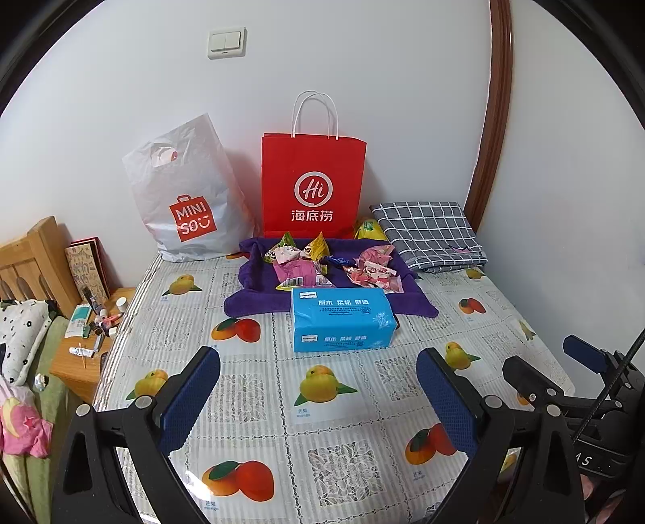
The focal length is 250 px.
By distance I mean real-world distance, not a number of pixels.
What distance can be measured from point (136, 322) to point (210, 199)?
0.283 meters

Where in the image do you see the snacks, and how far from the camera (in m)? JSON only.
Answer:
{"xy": [305, 271], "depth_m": 0.423}

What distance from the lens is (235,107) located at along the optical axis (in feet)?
1.540

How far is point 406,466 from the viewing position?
0.227 metres

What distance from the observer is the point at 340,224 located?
587 mm

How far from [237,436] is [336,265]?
38.7 centimetres

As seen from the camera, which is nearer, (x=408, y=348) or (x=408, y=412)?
(x=408, y=412)

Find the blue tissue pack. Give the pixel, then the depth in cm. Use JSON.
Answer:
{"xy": [343, 323], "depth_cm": 34.7}

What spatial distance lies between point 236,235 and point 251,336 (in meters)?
0.257

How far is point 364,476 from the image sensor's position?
0.717ft

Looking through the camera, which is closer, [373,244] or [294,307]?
[294,307]

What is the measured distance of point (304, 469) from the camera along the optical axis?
224 millimetres

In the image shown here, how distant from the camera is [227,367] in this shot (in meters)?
0.330

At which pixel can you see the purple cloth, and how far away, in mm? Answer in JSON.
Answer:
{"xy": [258, 302], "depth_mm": 408}

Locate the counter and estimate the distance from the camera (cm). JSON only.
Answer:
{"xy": [343, 423], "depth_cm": 27.6}

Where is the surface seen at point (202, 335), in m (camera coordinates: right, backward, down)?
(-0.189, -0.369, 0.091)

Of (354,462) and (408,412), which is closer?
(354,462)

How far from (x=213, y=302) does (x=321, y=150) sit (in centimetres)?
37.4

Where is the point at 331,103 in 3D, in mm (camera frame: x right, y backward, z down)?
(33, -501, -436)

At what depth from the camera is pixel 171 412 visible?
64 mm

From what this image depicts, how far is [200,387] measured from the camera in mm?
87
